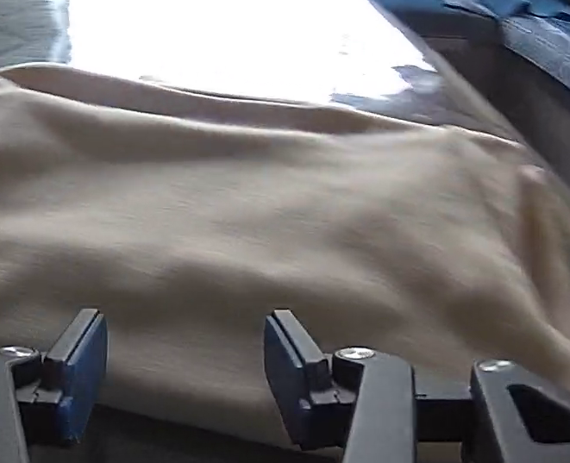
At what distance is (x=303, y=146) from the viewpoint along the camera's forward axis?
245 mm

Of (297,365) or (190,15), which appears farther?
(190,15)

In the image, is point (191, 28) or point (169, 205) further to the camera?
point (191, 28)

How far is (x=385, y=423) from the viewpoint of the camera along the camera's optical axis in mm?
78

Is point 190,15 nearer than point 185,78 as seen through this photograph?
No

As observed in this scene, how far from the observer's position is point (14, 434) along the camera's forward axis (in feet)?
0.228

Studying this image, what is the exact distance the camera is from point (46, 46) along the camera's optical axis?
0.358 meters

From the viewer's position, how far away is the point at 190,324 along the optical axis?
173 mm

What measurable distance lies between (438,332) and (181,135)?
121 mm

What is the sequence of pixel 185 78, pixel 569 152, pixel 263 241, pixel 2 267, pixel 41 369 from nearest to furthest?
pixel 41 369 → pixel 2 267 → pixel 263 241 → pixel 185 78 → pixel 569 152

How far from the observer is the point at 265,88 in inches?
13.41

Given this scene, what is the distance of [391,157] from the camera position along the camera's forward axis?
24.1cm

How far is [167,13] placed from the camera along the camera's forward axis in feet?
1.388

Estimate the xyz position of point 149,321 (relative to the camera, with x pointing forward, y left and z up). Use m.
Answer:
(0.172, 0.037, -0.025)

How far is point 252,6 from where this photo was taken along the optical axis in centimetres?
45.2

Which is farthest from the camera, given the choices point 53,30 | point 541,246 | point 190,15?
point 190,15

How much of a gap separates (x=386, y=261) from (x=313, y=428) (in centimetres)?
10.6

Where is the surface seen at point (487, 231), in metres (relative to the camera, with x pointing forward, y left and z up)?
(0.209, -0.068, -0.001)

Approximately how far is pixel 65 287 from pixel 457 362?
0.112 metres

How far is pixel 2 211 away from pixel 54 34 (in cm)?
22.0

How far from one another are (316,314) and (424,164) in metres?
0.088

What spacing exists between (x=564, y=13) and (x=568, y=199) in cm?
162.4

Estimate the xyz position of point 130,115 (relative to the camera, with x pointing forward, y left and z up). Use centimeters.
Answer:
(24.3, 6.0, 4.5)
